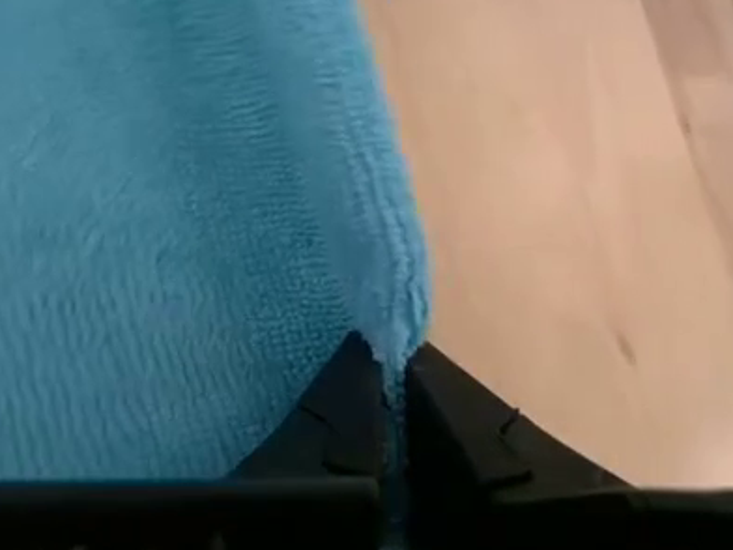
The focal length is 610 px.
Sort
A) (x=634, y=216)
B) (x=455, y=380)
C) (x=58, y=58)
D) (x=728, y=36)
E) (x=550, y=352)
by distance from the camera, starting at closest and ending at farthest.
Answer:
1. (x=455, y=380)
2. (x=58, y=58)
3. (x=550, y=352)
4. (x=634, y=216)
5. (x=728, y=36)

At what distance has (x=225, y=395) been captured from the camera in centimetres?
10.6

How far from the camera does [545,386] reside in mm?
143

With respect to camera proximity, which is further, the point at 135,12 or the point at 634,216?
the point at 634,216

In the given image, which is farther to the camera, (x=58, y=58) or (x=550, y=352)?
(x=550, y=352)

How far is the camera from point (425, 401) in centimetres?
7.8

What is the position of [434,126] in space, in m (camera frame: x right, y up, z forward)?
(0.016, 0.035, 0.142)

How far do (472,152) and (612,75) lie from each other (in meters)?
0.06

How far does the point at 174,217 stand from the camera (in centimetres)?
10.9

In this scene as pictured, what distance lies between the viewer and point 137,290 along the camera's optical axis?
0.341 feet

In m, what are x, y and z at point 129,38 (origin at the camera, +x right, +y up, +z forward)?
(-0.045, 0.045, 0.111)

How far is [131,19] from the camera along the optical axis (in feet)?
0.36

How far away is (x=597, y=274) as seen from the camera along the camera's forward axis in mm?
158

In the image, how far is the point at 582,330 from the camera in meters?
0.15

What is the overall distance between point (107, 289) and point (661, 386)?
13.7cm

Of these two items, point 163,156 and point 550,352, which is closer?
point 163,156

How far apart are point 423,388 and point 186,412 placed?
0.149 ft

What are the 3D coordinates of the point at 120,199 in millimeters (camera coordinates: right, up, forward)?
(-44, 14, 105)

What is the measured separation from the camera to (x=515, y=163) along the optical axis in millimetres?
152

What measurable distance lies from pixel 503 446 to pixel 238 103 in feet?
0.27

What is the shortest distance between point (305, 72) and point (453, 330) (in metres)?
0.06

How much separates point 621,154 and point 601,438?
0.08 metres

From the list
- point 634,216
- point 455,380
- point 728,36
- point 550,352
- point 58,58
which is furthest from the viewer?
point 728,36
